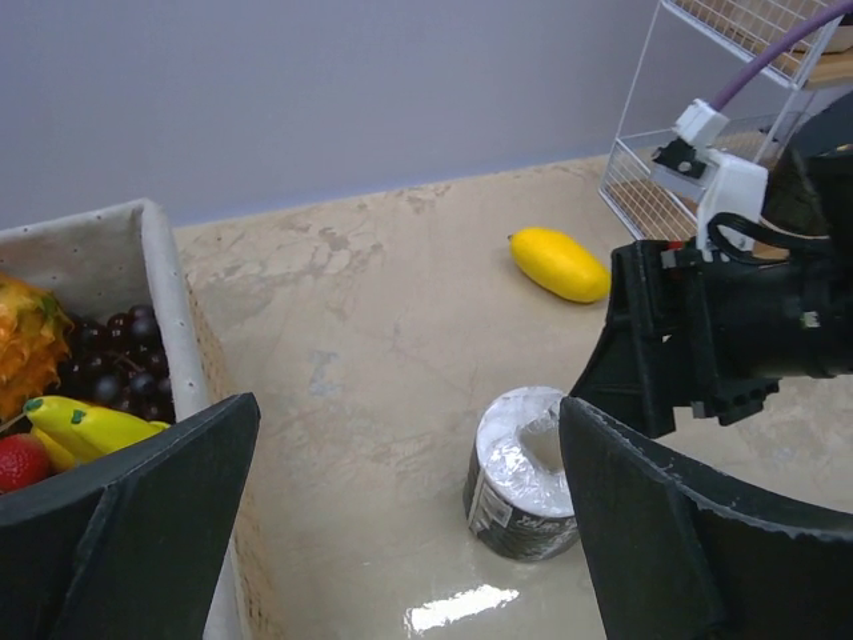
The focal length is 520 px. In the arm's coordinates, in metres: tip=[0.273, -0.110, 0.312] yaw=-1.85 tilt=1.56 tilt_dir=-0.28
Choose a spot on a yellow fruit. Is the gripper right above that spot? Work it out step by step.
Yellow fruit: pixel (547, 254)
Going straight down, the gripper lands at: (413, 628)
Offset right in the image ~ 0.136 m
Offset up in the image ~ 0.341 m
Image right, in the arm's axes = (cos(yaw), sin(yaw)) = (cos(-1.85), sin(-1.85)) = (-0.276, -0.961)
Image up, in the arm's axes = (-sin(yaw), cos(yaw)) = (0.961, -0.276)
Move = offset right * image right + offset up * image up = 0.136 * (-0.276, -0.961) + 0.341 * (0.961, -0.276) = (0.290, -0.225) m
Target = tip + move = (0.273, -0.110) + (0.290, -0.225) = (0.563, -0.335) m
Distance to move = sqrt(0.290**2 + (-0.225)**2) = 0.367 m
Lined up (within 0.02 m)? 0.367 >= 0.02, so no
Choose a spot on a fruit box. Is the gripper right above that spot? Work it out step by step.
Fruit box: pixel (108, 260)
Going straight down, the gripper lands at: (413, 628)
Offset right in the image ~ -0.241 m
Offset up in the image ~ 0.225 m
Image right, in the arm's axes = (cos(yaw), sin(yaw)) = (cos(-1.85), sin(-1.85)) = (-0.276, -0.961)
Image up, in the arm's axes = (-sin(yaw), cos(yaw)) = (0.961, -0.276)
Move = offset right * image right + offset up * image up = -0.241 * (-0.276, -0.961) + 0.225 * (0.961, -0.276) = (0.283, 0.170) m
Target = tip + move = (0.273, -0.110) + (0.283, 0.170) = (0.556, 0.060) m
Distance to move = sqrt(0.283**2 + 0.170**2) = 0.330 m
Lined up (within 0.02 m)? 0.330 >= 0.02, so no
